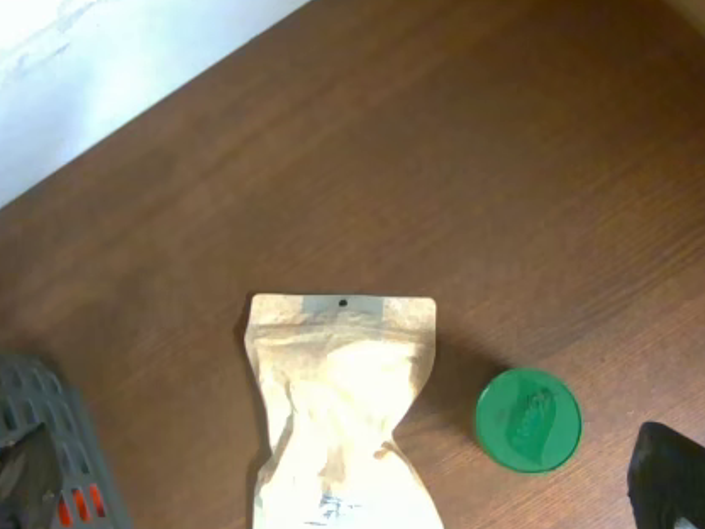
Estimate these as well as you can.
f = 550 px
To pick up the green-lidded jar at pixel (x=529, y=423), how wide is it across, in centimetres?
Just about 6.3 centimetres.
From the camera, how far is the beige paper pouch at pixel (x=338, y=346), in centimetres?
Around 43.1 centimetres.
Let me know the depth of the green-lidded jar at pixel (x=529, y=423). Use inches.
I'd estimate 13.7 inches.
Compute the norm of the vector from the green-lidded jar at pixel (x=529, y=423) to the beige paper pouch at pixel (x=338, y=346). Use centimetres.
I get 15.3 centimetres.
